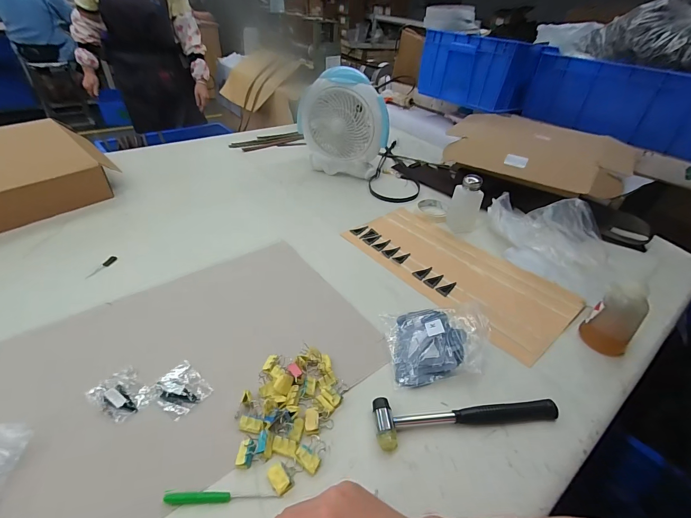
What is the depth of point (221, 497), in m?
0.350
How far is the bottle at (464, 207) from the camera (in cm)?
77.4
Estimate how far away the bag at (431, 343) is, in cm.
50.9
